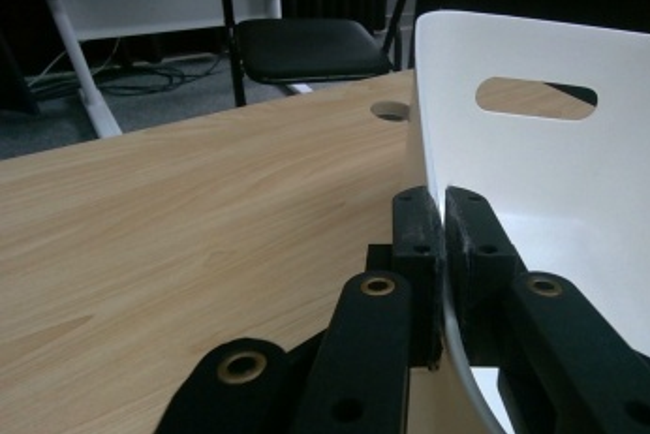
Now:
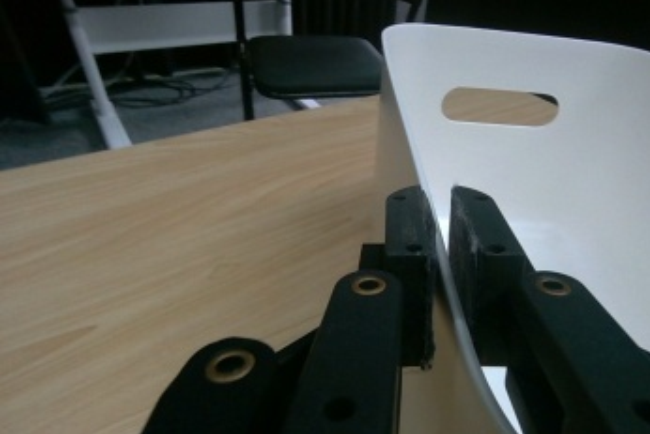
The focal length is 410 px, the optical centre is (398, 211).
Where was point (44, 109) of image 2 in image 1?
[31, 99]
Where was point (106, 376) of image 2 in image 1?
[105, 364]
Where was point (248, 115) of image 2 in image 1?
[240, 101]
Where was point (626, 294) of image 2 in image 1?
[618, 272]
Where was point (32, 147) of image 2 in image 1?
[21, 138]
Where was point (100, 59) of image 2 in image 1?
[85, 46]
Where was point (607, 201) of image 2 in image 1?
[600, 181]
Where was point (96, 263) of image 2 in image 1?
[91, 254]
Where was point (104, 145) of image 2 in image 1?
[94, 134]
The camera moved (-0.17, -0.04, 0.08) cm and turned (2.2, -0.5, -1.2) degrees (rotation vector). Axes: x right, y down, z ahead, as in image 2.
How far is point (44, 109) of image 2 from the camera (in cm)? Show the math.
Same point in image 1: (31, 99)
Lens distortion: small
Corrected for the turn = (31, 99) rotated by (-2.2, 0.5, 1.2) degrees = (43, 109)
Shift in x = 43 − 44 = -1 px, too small to triangulate
Depth ≈ 124.4 cm
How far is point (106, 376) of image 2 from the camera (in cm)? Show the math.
Same point in image 1: (105, 364)
Lens distortion: small
Corrected for the turn = (105, 364) rotated by (-2.2, 0.5, 1.2) degrees = (103, 375)
Shift in x = 103 − 106 = -3 px, too small to triangulate
Depth ≈ 20.4 cm
